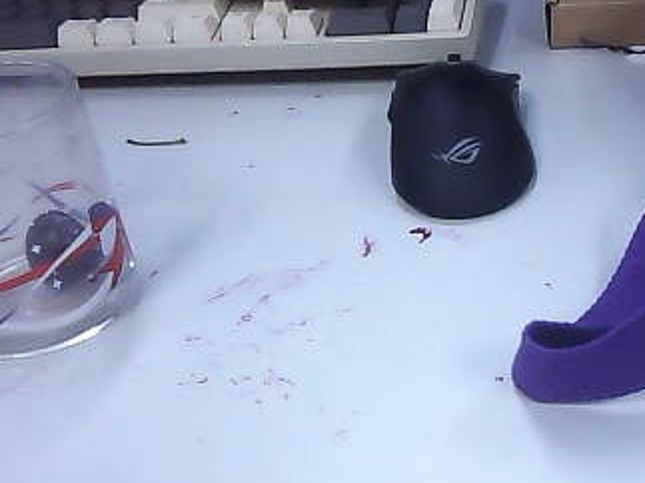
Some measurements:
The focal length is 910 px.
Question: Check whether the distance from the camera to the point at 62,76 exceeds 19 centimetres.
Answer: Yes.

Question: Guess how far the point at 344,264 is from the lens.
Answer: 38.3 centimetres.

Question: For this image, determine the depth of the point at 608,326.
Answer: 27.9 centimetres.

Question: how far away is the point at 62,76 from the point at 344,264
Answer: 12.8 centimetres.

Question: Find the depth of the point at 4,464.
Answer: 31.9 centimetres.

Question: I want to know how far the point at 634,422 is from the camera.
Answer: 28.2 centimetres.

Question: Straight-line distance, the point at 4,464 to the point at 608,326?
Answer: 20.4 centimetres.

